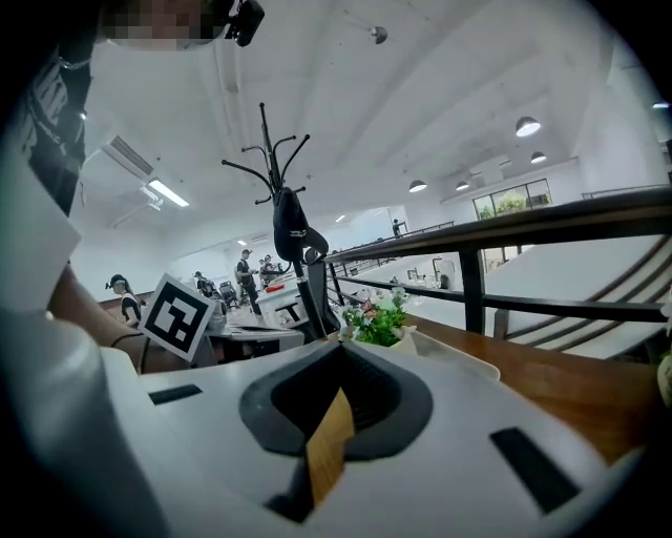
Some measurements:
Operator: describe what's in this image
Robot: A fisheye view from a gripper in a bright white open-plan room, with a coat rack, a small flowering plant, a dark railing and several people in the background.
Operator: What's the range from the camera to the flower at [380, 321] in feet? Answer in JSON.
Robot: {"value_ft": 1.0}
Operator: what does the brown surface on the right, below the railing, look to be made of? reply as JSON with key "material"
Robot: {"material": "wood"}
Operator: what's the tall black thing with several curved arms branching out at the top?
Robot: a coat rack
